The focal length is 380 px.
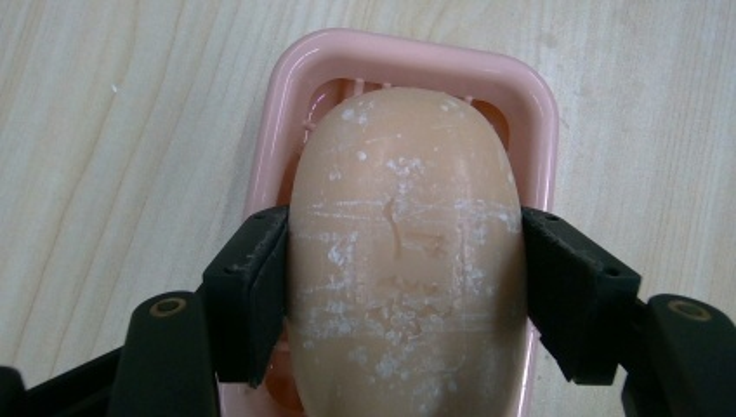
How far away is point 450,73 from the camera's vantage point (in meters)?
0.113

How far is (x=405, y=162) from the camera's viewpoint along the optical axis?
7.9 cm

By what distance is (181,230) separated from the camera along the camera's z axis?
13.5cm

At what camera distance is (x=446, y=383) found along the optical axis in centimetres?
7.1

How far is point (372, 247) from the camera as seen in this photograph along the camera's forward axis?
0.247 feet

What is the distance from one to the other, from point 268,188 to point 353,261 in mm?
44

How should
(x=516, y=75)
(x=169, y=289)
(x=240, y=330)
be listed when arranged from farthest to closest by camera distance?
(x=169, y=289), (x=516, y=75), (x=240, y=330)

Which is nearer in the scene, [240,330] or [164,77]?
[240,330]

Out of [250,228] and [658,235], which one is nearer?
[250,228]

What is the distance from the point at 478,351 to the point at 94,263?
0.133 metres

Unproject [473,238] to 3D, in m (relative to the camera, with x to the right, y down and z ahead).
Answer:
(0.021, 0.006, 0.076)

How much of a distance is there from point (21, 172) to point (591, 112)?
8.31 inches

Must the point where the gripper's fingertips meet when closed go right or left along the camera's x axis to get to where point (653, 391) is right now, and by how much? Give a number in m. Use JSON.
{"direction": "right", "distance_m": 0.037}

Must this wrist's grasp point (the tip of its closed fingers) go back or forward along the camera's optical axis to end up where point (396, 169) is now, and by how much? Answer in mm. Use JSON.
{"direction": "back", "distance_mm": 35}

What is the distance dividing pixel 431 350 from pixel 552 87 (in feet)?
0.387

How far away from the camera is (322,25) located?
14.2 centimetres

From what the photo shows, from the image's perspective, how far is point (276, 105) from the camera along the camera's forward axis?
0.108m

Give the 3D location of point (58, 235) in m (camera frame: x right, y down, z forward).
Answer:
(-0.110, 0.009, 0.133)

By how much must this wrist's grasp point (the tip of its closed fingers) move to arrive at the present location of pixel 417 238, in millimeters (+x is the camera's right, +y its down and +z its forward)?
(0, -1, -38)

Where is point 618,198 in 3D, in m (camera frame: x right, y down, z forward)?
(0.094, -0.004, 0.141)

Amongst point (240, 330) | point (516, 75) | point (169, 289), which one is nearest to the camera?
point (240, 330)

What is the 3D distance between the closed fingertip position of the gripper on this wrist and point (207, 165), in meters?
0.075

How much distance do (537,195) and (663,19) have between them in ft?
0.345

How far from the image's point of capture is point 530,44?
14.4 cm

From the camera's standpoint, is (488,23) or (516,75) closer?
(516,75)

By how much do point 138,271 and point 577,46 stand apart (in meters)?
0.184

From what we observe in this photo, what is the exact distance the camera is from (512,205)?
84 mm
